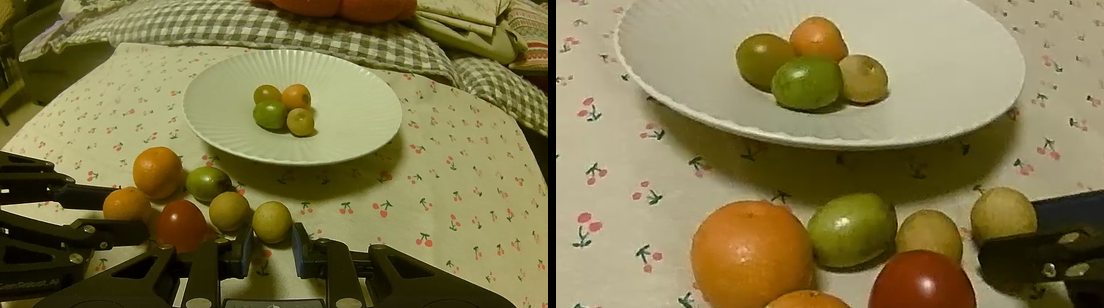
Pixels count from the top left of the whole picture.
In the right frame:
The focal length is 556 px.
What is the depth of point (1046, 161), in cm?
27.1
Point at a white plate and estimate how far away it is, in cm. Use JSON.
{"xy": [678, 30], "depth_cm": 28.8}
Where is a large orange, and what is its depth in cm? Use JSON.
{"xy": [751, 258], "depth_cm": 17.3}
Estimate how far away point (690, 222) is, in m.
0.220
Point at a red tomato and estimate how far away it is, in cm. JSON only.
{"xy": [921, 305], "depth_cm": 16.9}
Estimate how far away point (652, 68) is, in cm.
24.4
